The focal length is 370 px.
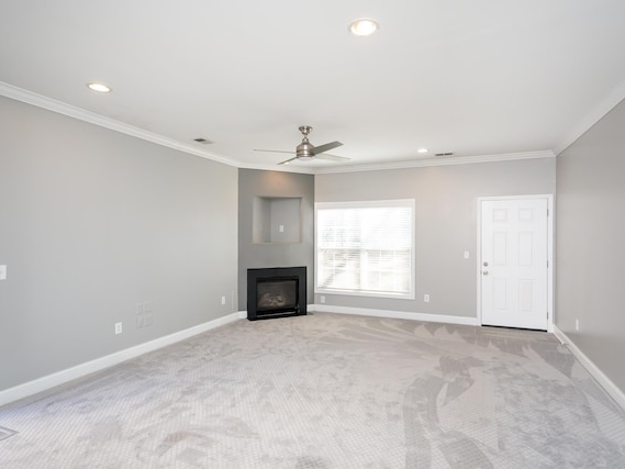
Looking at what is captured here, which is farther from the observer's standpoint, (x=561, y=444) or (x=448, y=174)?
(x=448, y=174)

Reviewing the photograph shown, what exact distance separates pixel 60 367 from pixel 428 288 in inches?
195

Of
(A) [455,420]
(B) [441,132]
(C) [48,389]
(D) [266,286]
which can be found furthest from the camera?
(D) [266,286]

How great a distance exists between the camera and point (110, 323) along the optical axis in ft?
13.2

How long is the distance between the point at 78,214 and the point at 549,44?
4200mm

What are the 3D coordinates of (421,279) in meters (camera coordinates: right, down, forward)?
(1.79, 0.74, 6.02)

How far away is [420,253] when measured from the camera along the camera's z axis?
603 cm

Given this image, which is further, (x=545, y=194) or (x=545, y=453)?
(x=545, y=194)

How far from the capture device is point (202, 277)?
5.38 meters

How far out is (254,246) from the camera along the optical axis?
6264mm

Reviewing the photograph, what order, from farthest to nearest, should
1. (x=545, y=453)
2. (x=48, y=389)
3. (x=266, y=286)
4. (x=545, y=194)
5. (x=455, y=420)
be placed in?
1. (x=266, y=286)
2. (x=545, y=194)
3. (x=48, y=389)
4. (x=455, y=420)
5. (x=545, y=453)

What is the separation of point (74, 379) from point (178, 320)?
144 centimetres

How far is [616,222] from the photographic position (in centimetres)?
313

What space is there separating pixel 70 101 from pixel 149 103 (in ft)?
2.32

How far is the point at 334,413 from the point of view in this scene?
292 cm

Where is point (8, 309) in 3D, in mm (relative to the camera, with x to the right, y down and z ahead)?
(-2554, 628, 3135)

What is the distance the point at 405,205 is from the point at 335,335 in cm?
247

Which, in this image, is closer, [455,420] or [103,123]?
[455,420]

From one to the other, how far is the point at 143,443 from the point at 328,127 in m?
3.36

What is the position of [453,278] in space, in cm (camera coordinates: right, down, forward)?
(224, 70, 581)

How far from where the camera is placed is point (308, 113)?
12.1 ft

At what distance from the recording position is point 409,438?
2542mm

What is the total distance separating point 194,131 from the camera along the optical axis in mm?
4364
